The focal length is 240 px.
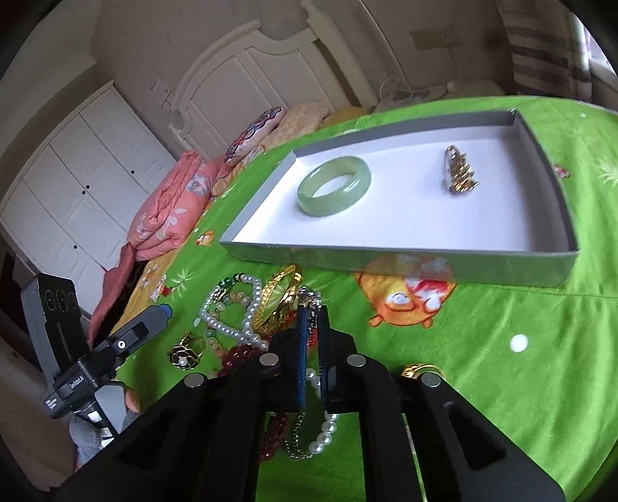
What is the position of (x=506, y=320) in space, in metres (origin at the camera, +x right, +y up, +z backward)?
(0.102, -0.034, -0.089)

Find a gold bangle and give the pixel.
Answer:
(278, 299)

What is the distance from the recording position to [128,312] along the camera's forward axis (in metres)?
0.894

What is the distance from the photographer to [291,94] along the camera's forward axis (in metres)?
0.972

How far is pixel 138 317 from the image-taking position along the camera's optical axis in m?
0.127

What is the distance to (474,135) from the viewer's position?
17.2cm

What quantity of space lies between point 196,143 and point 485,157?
194.4cm

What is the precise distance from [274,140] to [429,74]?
692 mm

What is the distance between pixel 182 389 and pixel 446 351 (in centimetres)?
12.0

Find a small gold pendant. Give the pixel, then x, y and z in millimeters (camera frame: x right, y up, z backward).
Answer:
(459, 172), at (120, 67, -156)

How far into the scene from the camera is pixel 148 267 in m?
1.130

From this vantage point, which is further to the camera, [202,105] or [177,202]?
[202,105]

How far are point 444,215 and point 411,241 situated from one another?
0.032 meters

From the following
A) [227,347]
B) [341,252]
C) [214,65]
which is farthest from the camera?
[214,65]

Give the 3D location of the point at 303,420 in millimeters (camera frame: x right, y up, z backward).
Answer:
(-5, -97, -115)

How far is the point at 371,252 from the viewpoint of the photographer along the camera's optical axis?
131mm

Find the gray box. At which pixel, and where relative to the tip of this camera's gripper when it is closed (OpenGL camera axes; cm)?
[390, 258], offset (4.4, 3.5, 0.0)

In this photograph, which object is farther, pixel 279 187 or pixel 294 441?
pixel 279 187

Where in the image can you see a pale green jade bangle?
(333, 184)

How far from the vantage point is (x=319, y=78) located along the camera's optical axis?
84.8 cm

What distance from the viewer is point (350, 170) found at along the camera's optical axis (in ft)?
0.788
